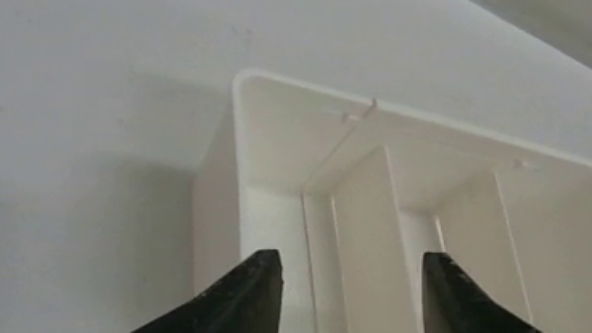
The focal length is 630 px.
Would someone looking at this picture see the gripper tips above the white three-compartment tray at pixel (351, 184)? no
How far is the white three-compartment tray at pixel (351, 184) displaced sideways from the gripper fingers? 0.014 meters to the left
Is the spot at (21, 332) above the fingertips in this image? no
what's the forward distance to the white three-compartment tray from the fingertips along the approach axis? approximately 0.169 meters
